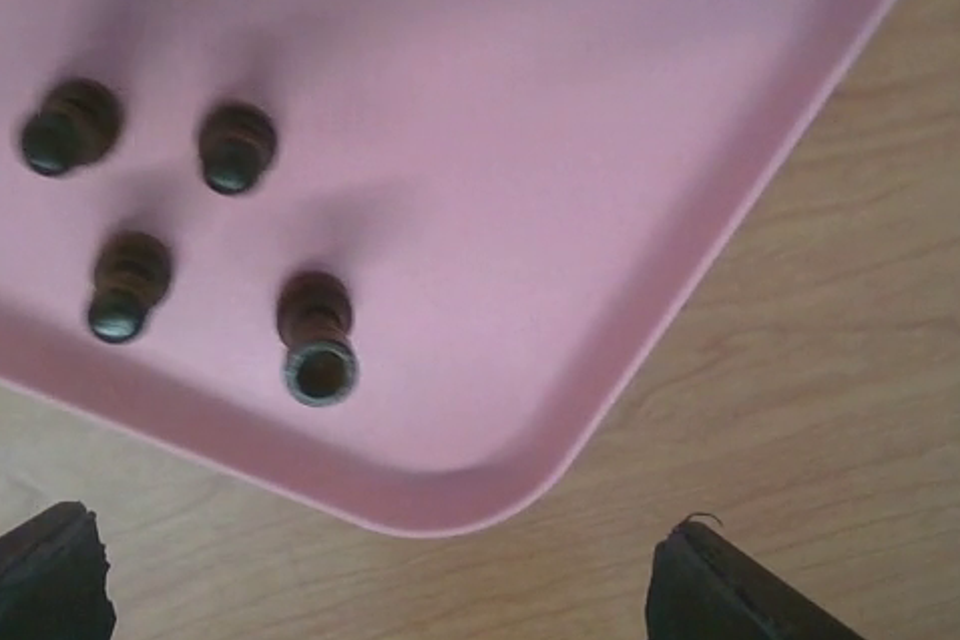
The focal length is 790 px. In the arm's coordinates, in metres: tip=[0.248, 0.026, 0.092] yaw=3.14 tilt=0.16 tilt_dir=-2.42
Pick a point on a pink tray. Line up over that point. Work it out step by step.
Pink tray: pixel (539, 37)
Spot straight below the gripper: (353, 375)
Gap right in the image ~ 0.040 m
Gap up in the image ~ 0.057 m
Image right, in the arm's axes = (cos(yaw), sin(yaw)) = (cos(3.14), sin(3.14)) = (-1.000, 0.002)
Image up, in the arm's axes = (-sin(yaw), cos(yaw)) = (-0.002, -1.000)
Move = gap right * image right + gap up * image up = 0.040 * (-1.000, 0.002) + 0.057 * (-0.002, -1.000) = (-0.040, -0.057) m
New position = tip + move = (0.248, 0.026) + (-0.040, -0.057) = (0.208, -0.031) m
Length of the move = sqrt((-0.040)**2 + (-0.057)**2) = 0.070 m
Lined up before the move (within 0.02 m)? 0.070 >= 0.02, so no
